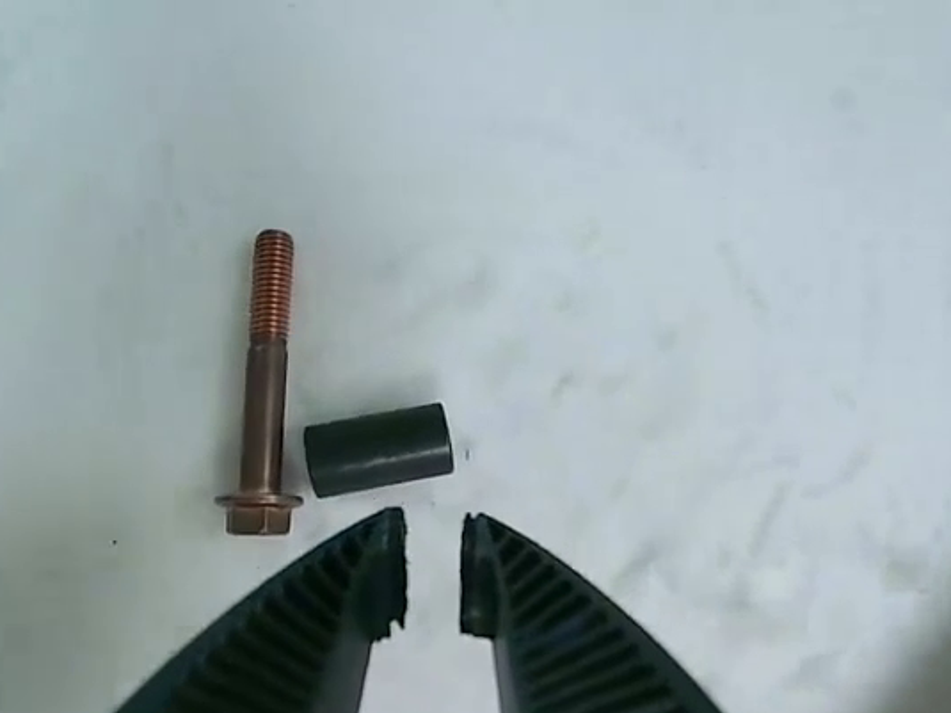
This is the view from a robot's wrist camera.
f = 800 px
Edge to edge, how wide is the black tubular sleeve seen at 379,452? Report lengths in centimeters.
1.8 cm
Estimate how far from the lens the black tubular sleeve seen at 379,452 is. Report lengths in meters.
0.190 m
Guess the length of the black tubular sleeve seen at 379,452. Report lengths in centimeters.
3.5 cm
